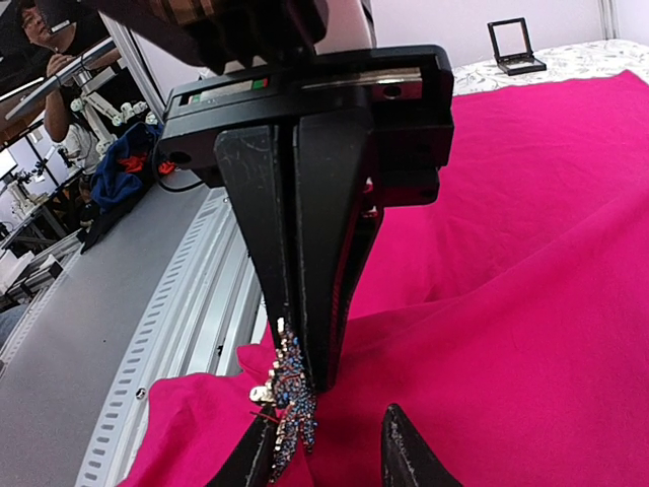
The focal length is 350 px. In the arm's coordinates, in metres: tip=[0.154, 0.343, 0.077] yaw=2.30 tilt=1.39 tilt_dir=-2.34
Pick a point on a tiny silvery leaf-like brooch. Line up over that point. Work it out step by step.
Tiny silvery leaf-like brooch: at (287, 390)
Spot straight below the gripper: (331, 418)
Offset right in the image ≈ -0.003 m
Offset up in the image ≈ -0.001 m
Image right, in the arm's axes = (cos(yaw), sin(yaw)) = (cos(2.30), sin(2.30)) = (-0.666, 0.746)
Image up, in the arm's axes = (-sin(yaw), cos(yaw)) = (-0.746, -0.666)
Move = offset right × image right + offset up × image up = -0.003 × (-0.666, 0.746) + (-0.001) × (-0.746, -0.666) = (0.003, -0.002) m
Target = tip + move = (0.154, 0.343) + (0.003, -0.002) = (0.157, 0.341) m
Distance to move = √(0.003² + (-0.002)²) = 0.004 m
Already lined up (within 0.02 m)? 0.004 < 0.02, so yes
